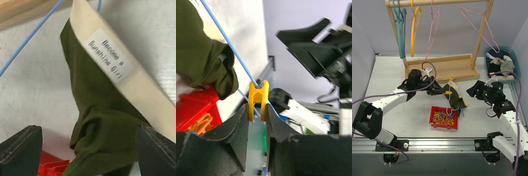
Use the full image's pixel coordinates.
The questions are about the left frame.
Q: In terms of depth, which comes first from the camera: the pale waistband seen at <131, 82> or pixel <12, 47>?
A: The pale waistband seen at <131, 82>.
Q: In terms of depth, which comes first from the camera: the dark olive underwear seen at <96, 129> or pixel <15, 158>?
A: Pixel <15, 158>.
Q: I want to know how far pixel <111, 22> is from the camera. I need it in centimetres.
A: 36 cm.
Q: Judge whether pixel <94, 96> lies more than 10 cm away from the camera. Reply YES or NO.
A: YES.
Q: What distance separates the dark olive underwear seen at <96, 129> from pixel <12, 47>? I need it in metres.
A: 0.29 m.
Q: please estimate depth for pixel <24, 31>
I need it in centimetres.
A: 46 cm.
